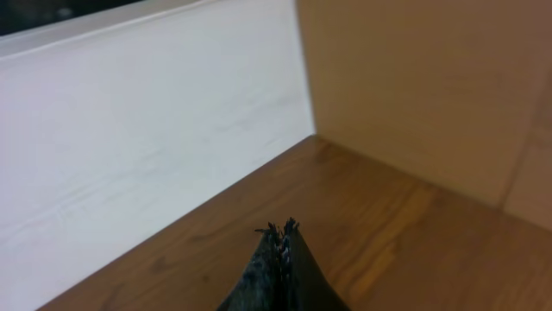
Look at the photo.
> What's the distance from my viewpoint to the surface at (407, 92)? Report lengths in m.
0.47 meters.
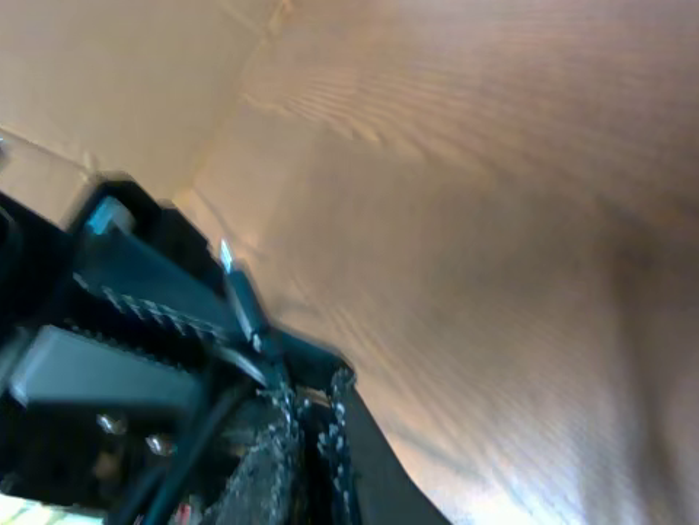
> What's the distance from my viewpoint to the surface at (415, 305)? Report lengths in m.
0.40 meters.
